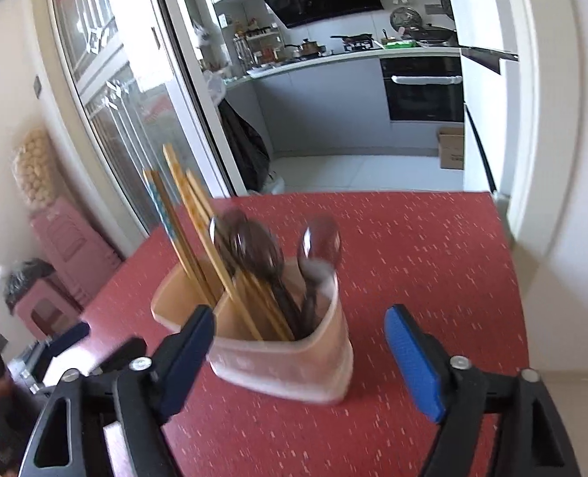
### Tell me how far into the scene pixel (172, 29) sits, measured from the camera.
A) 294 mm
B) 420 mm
B) 420 mm

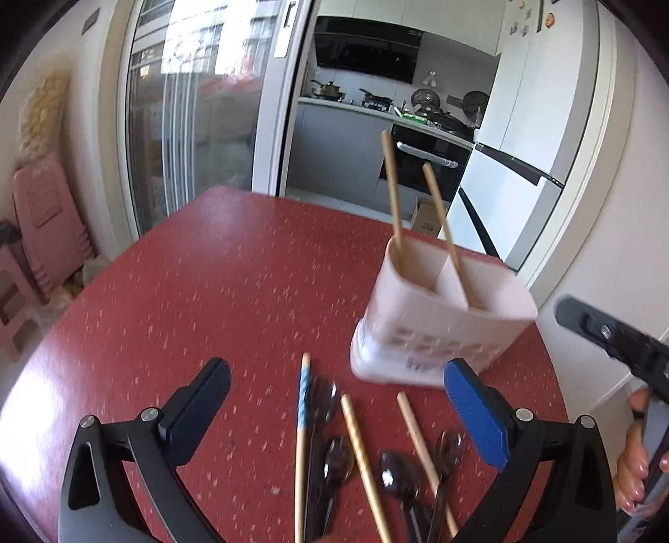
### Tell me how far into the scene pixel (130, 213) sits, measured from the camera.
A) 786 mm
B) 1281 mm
A) 786 mm

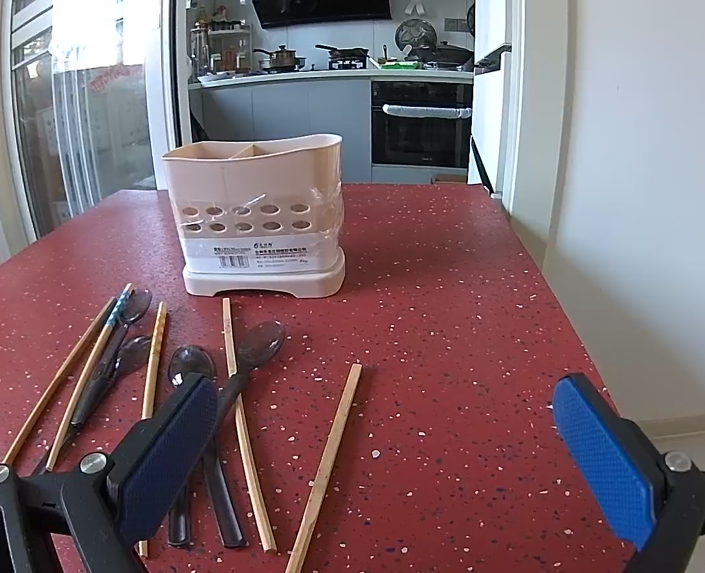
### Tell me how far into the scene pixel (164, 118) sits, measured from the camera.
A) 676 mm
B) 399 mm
A) 676 mm

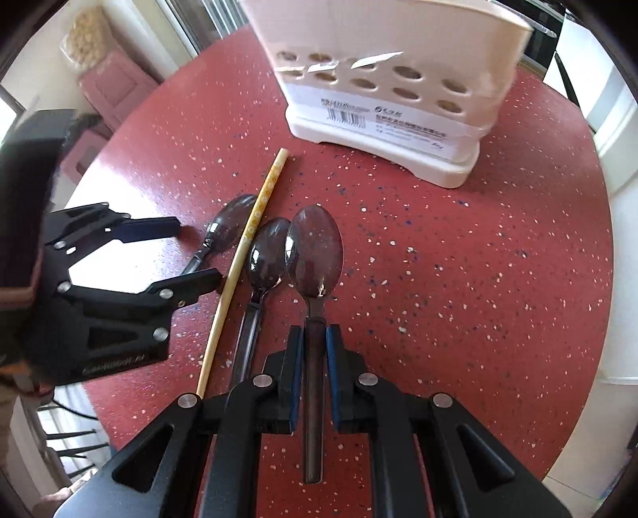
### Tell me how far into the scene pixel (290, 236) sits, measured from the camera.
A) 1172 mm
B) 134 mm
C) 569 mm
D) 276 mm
B) 134 mm

